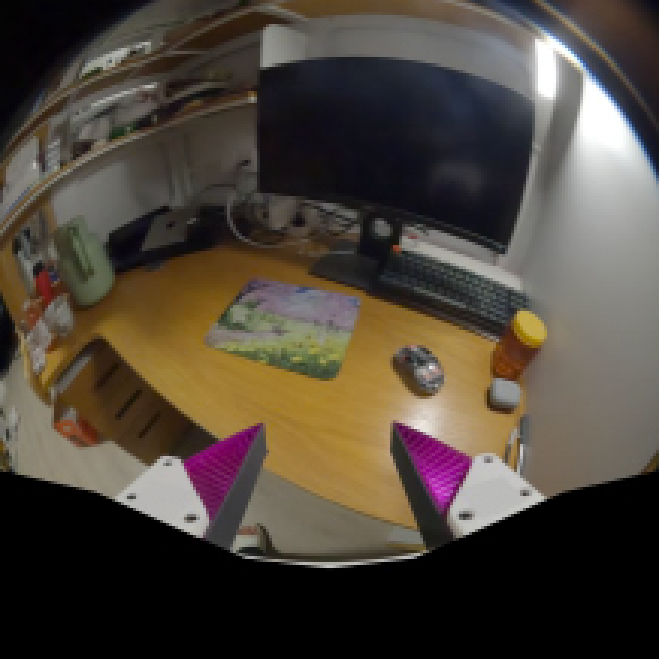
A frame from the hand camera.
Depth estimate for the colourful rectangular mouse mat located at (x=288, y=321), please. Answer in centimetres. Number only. 51.1
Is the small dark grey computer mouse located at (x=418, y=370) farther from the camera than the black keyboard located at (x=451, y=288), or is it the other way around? black keyboard
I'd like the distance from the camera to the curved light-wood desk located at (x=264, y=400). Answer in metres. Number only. 0.397
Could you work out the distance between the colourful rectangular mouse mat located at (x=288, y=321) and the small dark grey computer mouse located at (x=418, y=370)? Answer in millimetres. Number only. 259
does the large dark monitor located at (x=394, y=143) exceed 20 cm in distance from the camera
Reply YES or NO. YES
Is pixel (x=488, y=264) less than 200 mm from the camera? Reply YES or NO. NO
